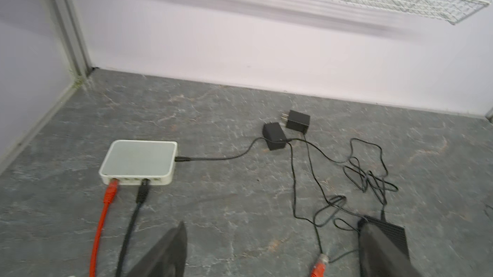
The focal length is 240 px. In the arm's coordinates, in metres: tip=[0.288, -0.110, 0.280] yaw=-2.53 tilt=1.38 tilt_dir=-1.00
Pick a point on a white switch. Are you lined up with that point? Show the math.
White switch: at (139, 162)
Spot straight below the gripper: below the image
Error right in the image ~ -0.160 m
Error up in the image ~ 0.214 m
Image right, in the arm's axes = (cos(yaw), sin(yaw)) = (cos(-2.53), sin(-2.53)) = (-0.819, -0.574)
Image up, in the arm's axes = (-sin(yaw), cos(yaw)) = (0.574, -0.819)
Move = error right * image right + error up * image up = -0.160 * (-0.819, -0.574) + 0.214 * (0.574, -0.819) = (0.254, -0.083) m
Goal = tip + move = (0.288, -0.110) + (0.254, -0.083) = (0.542, -0.193) m
Distance to move = sqrt(0.254**2 + (-0.083)**2) = 0.267 m
Lined up (within 0.02 m)? 0.267 >= 0.02, so no
